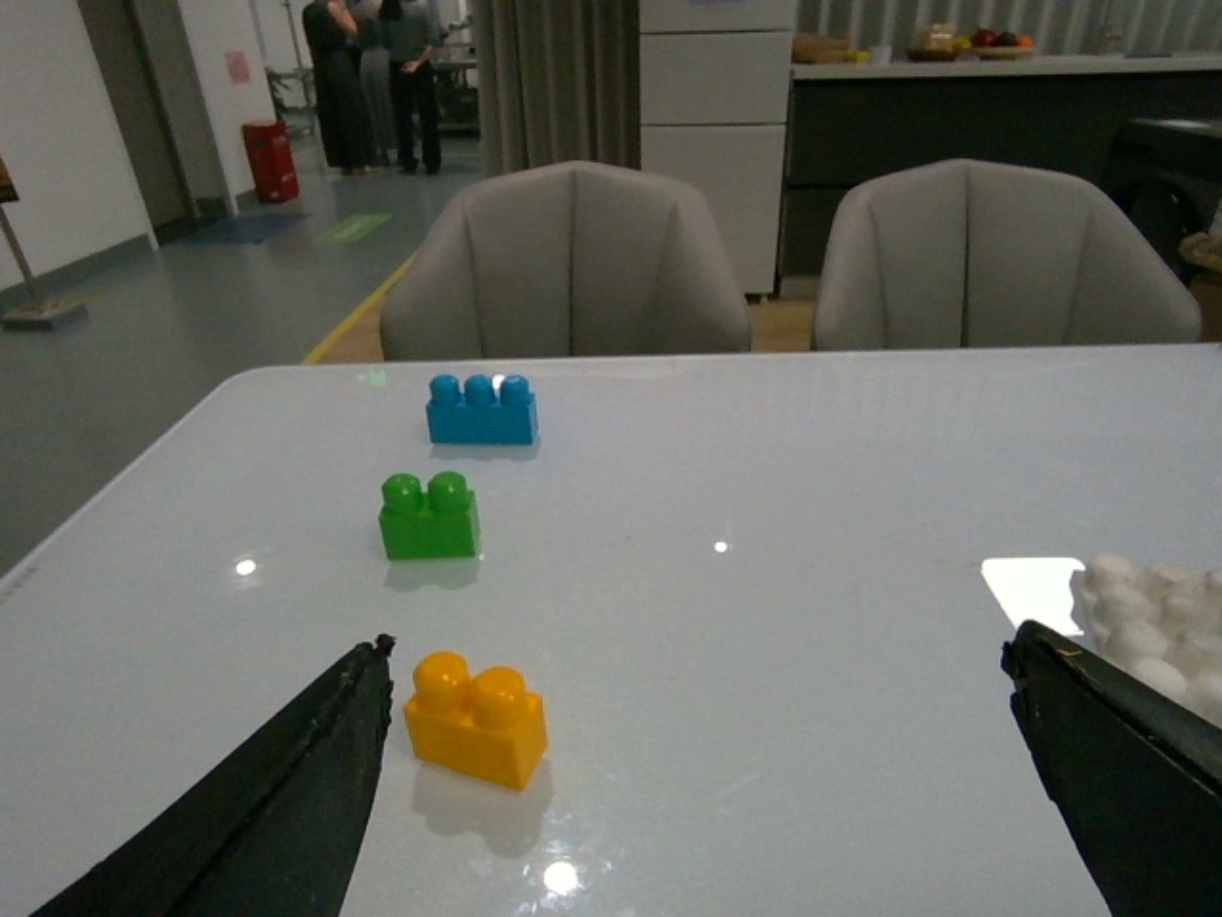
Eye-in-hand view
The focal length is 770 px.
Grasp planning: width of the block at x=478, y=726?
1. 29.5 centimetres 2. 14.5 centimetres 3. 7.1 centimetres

3

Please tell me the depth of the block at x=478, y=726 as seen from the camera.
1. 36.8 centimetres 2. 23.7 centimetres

1

